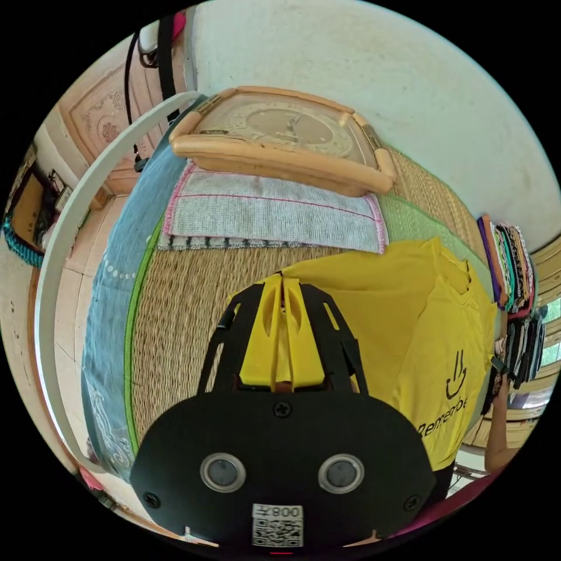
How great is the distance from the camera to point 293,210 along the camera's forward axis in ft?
0.782

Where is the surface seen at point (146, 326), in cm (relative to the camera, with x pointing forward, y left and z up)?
(18.6, 20.3, -6.2)

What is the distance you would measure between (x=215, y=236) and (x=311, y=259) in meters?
0.151

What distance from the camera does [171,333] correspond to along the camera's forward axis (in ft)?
0.634

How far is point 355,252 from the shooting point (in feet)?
0.874

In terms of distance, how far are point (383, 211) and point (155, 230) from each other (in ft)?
1.491

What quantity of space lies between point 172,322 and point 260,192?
23.8 centimetres

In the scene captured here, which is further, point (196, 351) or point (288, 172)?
point (288, 172)

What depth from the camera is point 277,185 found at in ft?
0.827

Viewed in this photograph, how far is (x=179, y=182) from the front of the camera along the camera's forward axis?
0.223 meters

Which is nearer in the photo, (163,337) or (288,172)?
(163,337)

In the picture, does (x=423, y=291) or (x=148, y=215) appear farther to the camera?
(x=423, y=291)

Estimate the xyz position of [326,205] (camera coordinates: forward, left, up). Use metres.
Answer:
(0.252, -0.072, 0.133)

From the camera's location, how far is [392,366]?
9.32 inches

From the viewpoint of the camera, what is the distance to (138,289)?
0.191 meters

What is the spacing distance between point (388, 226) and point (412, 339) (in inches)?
9.56

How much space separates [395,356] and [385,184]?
1.000ft

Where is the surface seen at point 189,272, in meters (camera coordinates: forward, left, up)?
(0.216, 0.138, 0.018)

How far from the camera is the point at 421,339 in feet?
0.847

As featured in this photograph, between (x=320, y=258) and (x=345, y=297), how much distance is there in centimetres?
7.3

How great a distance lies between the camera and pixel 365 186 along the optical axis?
22.9cm
